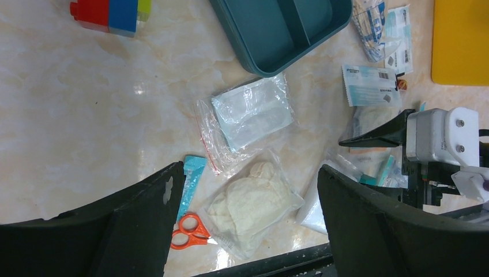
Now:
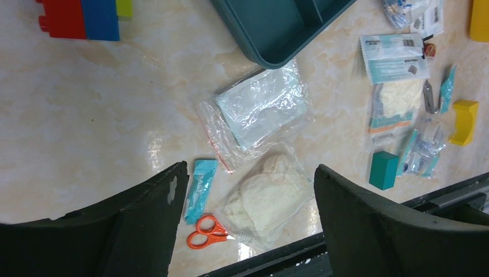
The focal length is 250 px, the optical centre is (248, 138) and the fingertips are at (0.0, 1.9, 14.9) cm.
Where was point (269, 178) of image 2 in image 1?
[255, 183]
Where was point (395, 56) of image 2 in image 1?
[372, 84]
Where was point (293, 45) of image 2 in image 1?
[283, 61]
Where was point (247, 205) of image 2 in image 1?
[231, 206]
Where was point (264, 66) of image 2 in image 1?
[258, 74]
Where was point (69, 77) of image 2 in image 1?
[83, 61]
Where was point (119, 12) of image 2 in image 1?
[139, 8]
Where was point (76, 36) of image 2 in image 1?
[99, 22]
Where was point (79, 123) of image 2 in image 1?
[84, 104]
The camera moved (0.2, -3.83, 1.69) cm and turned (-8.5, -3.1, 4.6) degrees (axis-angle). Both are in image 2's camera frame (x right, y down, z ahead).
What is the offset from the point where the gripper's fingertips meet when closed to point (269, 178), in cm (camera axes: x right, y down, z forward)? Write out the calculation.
Same point in image 1: (255, 183)
Lens distortion: small
Without the rotation = (255, 183) rotated by (8.5, 3.1, -4.6) degrees = (270, 144)
Shift in y = 144 − 178 = -34 px
Pixels from centre = 144 − 138 = 6 px
Depth = (focal length × move down − pixels from centre × move ahead) ÷ shift = (250 × (-3.83) − 6 × 1.69) ÷ (-34) = (-957.5 − 10.14) ÷ (-34) = -967.64 ÷ (-34) = 28.5 cm
Right of the camera = (x − centre x) × depth ÷ focal length = (269 − 248) × 28.5 ÷ 250 = 2.4 cm
Down from the camera = (y − centre y) × depth ÷ focal length = (178 − 138) × 28.5 ÷ 250 = 4.6 cm
Offset = (right, down, depth) − fingertips = (2.4, 4.6, 28.5) − (0.0, 1.9, 14.9) = (2.4, 2.7, 13.6) cm
Between the fingers? no
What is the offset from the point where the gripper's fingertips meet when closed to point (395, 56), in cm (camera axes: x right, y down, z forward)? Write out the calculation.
Same point in image 1: (372, 84)
Lens distortion: small
Without the rotation = (372, 84) rotated by (8.5, 3.1, -4.6) degrees = (389, 30)
Shift in y = 30 − 56 = -26 px
Pixels from centre = 30 − 138 = -108 px
Depth = (focal length × move down − pixels from centre × move ahead) ÷ shift = (250 × (-3.83) − (-108) × 1.69) ÷ (-26) = (-957.5 − (-182.52)) ÷ (-26) = -774.98 ÷ (-26) = 29.8 cm
Right of the camera ≈ 17.8 cm
Down from the camera ≈ -9.9 cm
Offset = (right, down, depth) − fingertips = (17.8, -9.9, 29.8) − (0.0, 1.9, 14.9) = (17.8, -11.8, 14.9) cm
Between the fingers? no
